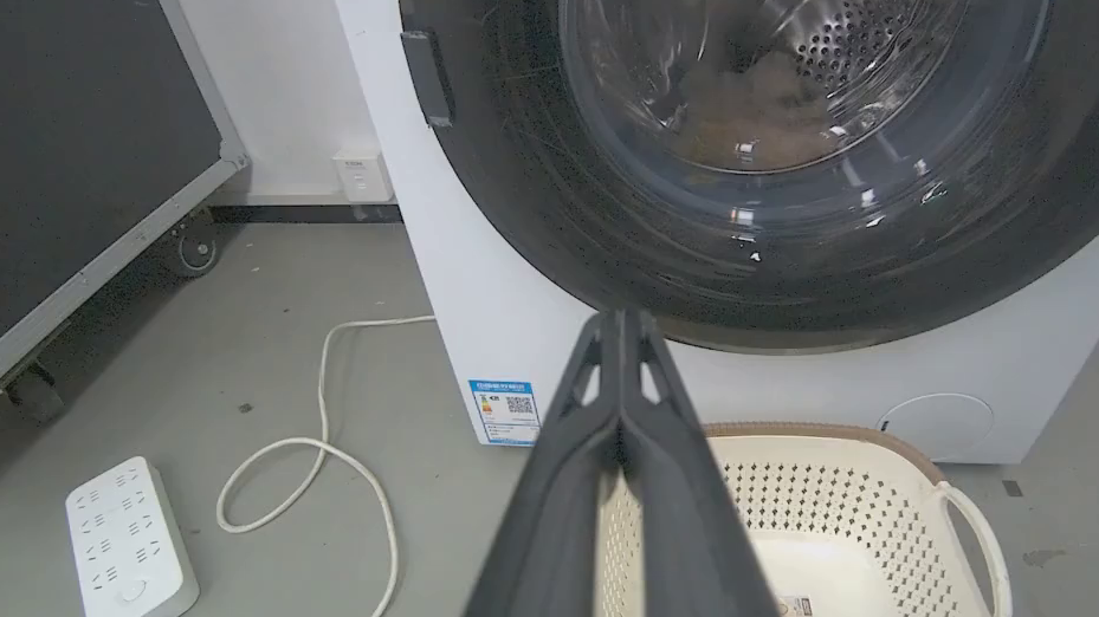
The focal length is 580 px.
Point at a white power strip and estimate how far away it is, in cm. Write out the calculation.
Position in the image: (136, 576)
Edge pixels: (78, 575), (181, 540)
Span in the image = sqrt((181 - 78)^2 + (575 - 540)^2) = 109 px
True span: about 11.1 cm
Depth = focal length * true span / span in the image = 580 * 11.1 / 109 = 59.1 cm
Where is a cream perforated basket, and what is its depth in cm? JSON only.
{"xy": [840, 493], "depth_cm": 56.4}
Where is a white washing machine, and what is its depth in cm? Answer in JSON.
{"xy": [803, 112], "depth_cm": 43.2}
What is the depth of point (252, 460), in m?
0.728
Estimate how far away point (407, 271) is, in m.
1.034
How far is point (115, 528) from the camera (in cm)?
63.1
